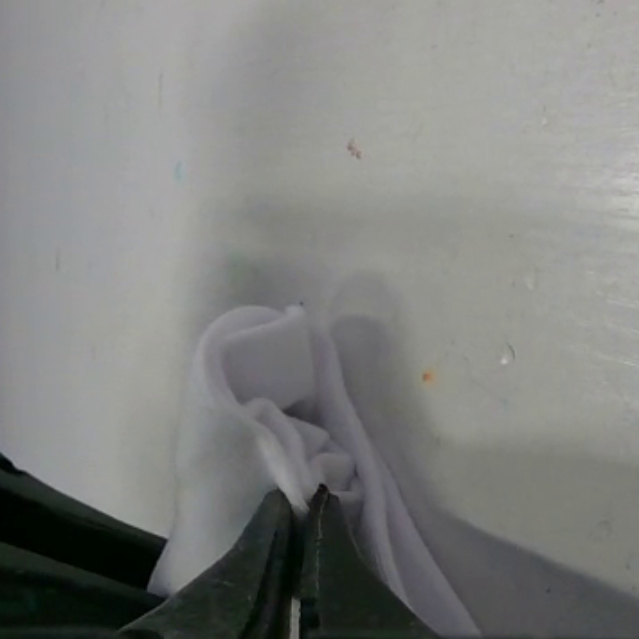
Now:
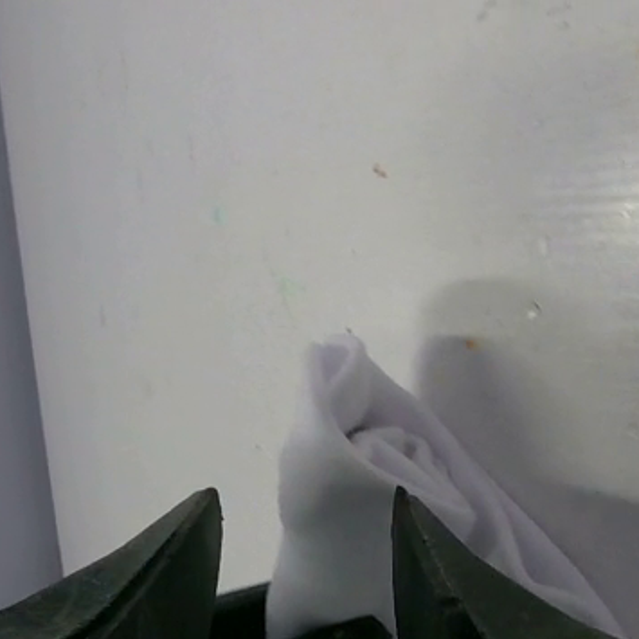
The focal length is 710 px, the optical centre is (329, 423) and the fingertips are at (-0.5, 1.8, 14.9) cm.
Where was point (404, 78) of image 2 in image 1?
[396, 39]
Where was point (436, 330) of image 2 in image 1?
[390, 348]
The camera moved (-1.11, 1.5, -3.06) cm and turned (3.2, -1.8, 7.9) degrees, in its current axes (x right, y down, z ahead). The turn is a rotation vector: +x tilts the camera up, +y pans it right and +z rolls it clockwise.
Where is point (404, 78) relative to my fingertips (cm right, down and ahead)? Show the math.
In image 1: (396, 39)
Lens distortion: small
Corrected for the turn = (396, 39) rotated by (-3.2, 1.8, -7.9) degrees = (367, 81)
Parallax in x = 367 - 404 = -37 px
Pixels from centre = 367 - 329 = 38 px
Depth = (focal length * move right - pixels from centre * move ahead) / parallax = (710 * (-1.11) - 38 * (-3.06)) / (-37) = (-788.1 - (-116.28)) / (-37) = -671.82 / (-37) = 18.2 cm
Right of the camera = (x - centre x) * depth / focal length = (404 - 329) * 18.2 / 710 = 1.9 cm
Down from the camera = (y - centre y) * depth / focal length = (78 - 423) * 18.2 / 710 = -8.8 cm
Offset = (right, down, depth) - fingertips = (1.9, -8.8, 18.2) - (-0.5, 1.8, 14.9) = (2.4, -10.6, 3.3) cm
Between the fingers? no
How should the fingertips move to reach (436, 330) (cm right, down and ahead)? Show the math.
In image 1: (390, 348)
Lens distortion: small
Corrected for the turn = (390, 348) rotated by (-3.2, 1.8, -7.9) degrees = (404, 378)
Parallax in y = 378 - 330 = 48 px
Pixels from centre = 378 - 423 = -45 px
Depth = (focal length * move down - pixels from centre * move ahead) / parallax = (710 * 1.5 - (-45) * (-3.06)) / 48 = (1065 - 137.7) / 48 = 927.3 / 48 = 19.3 cm
Right of the camera = (x - centre x) * depth / focal length = (436 - 329) * 19.3 / 710 = 2.9 cm
Down from the camera = (y - centre y) * depth / focal length = (330 - 423) * 19.3 / 710 = -2.5 cm
Offset = (right, down, depth) - fingertips = (2.9, -2.5, 19.3) - (-0.5, 1.8, 14.9) = (3.4, -4.3, 4.4) cm
Between the fingers? no
